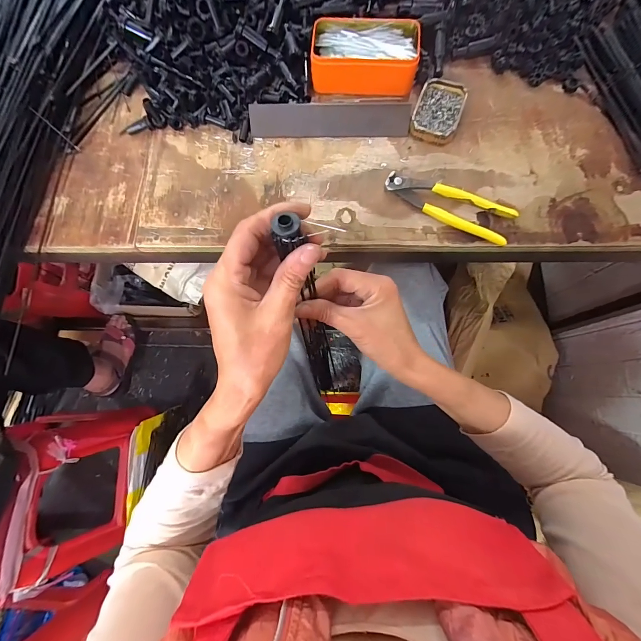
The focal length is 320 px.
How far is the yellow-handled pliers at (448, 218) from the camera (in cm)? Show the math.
Opposite edges: (385, 189), (506, 239)
Physical size parallel to the image plane ~ 16.7 cm
Apparent size = sqrt((506 - 385)**2 + (239 - 189)**2) = 131 px
Depth = focal length * physical size / apparent size = 320 * 16.7 / 131 = 40.8 cm
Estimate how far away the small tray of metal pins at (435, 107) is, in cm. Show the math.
Opposite edges: (447, 80), (428, 142)
Physical size parallel to the image plane ~ 8.9 cm
Apparent size = sqrt((447 - 428)**2 + (142 - 80)**2) = 65 px
Depth = focal length * physical size / apparent size = 320 * 8.9 / 65 = 43.8 cm
